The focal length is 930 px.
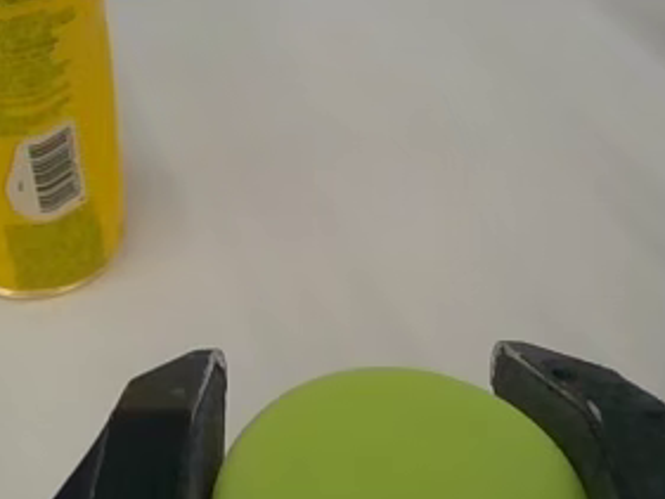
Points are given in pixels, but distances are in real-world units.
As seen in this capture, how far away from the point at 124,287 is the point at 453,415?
23.8 centimetres

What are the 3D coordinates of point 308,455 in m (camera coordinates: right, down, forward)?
(-0.002, 0.017, 0.077)

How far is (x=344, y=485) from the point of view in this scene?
75 millimetres

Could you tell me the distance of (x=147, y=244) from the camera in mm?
325

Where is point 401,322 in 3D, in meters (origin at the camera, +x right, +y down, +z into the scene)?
(0.022, 0.024, 0.306)

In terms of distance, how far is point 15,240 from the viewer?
28.3 cm

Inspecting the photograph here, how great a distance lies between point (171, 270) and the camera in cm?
31.4

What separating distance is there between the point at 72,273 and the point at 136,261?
0.083 feet

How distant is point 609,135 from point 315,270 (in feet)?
0.536

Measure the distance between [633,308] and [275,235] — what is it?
12.5 cm

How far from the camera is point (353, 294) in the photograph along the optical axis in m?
0.314

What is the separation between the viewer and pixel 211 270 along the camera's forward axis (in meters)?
0.316

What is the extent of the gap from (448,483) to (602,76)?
407mm

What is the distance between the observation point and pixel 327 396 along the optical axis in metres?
0.083

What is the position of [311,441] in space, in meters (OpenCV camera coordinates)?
(-0.002, 0.016, 0.079)

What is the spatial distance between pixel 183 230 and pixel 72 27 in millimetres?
97

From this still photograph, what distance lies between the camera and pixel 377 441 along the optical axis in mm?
79

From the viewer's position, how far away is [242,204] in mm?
346
